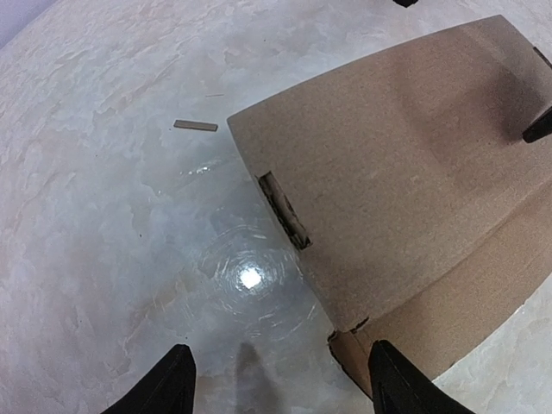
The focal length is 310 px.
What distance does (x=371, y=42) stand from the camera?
0.188 m

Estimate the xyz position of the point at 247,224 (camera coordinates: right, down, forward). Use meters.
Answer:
(-0.015, 0.009, 0.157)

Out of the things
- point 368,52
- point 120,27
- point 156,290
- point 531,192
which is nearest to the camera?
point 531,192

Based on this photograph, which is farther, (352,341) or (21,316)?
(21,316)

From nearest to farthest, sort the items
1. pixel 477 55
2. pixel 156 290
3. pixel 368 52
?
pixel 477 55
pixel 156 290
pixel 368 52

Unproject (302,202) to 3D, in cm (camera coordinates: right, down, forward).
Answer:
(0.9, -0.2, 10.2)

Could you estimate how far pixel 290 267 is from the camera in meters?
0.148

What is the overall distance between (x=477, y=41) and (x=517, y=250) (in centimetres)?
11.4

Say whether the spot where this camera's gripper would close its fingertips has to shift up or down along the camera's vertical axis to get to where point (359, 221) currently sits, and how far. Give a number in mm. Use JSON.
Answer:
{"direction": "up", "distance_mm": 46}

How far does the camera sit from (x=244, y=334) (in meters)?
0.140

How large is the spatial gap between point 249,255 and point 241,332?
0.128 ft

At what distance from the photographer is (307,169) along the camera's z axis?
106 mm

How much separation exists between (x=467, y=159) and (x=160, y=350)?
168 millimetres

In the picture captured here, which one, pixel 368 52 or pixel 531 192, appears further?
pixel 368 52

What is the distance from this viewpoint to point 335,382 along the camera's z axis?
0.420 ft

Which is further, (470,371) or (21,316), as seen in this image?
(21,316)

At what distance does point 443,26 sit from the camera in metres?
0.190

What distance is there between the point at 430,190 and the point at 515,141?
5.1 centimetres

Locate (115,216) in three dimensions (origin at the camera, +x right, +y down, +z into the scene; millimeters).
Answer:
(-98, 6, 167)

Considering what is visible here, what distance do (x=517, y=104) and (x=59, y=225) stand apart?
27.2 cm

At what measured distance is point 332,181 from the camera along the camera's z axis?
103mm

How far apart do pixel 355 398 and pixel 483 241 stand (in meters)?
0.094

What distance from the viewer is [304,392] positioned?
0.421 feet

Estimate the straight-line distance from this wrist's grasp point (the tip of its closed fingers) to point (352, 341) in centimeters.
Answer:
4.8

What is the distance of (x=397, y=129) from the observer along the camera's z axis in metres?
0.106

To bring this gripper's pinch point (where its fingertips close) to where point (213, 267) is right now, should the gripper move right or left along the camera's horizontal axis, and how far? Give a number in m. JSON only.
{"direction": "left", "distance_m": 0.034}

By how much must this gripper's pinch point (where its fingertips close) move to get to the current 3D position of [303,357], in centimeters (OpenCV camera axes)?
(1.1, 2.1, 4.0)
